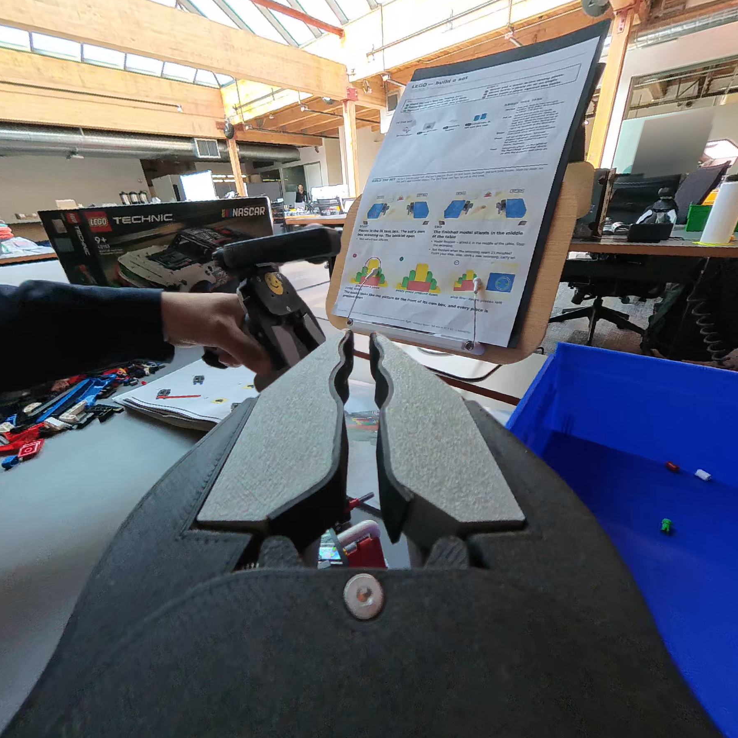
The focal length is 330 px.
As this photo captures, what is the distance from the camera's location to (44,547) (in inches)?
10.88

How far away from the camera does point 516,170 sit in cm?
43.5

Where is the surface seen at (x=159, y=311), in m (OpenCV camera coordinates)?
(-0.209, -0.059, 0.327)

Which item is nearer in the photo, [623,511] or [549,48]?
[623,511]

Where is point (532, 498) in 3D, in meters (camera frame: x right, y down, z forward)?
(0.034, 0.026, 0.070)

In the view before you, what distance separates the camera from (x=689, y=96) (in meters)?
5.021

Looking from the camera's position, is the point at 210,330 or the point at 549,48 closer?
the point at 210,330

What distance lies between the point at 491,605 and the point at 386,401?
0.055 m

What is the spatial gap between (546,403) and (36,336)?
0.467 meters

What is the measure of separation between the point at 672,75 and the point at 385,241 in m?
7.464

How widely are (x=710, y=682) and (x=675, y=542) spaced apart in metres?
0.094

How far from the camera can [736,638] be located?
204mm

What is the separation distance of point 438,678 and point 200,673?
0.030 metres

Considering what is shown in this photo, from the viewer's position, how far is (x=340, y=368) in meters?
0.110

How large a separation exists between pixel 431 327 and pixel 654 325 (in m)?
1.910

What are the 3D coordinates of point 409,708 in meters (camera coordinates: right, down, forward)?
(0.005, 0.040, 0.040)

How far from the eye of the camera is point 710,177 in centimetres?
167.8

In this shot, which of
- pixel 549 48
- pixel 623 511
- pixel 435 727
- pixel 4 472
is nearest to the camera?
pixel 435 727

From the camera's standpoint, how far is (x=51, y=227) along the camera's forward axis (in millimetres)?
666

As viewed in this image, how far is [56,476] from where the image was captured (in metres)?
0.353

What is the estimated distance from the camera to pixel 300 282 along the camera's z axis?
14.319 feet

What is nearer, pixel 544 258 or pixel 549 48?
pixel 544 258

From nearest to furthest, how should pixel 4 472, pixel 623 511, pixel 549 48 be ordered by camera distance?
pixel 623 511, pixel 4 472, pixel 549 48
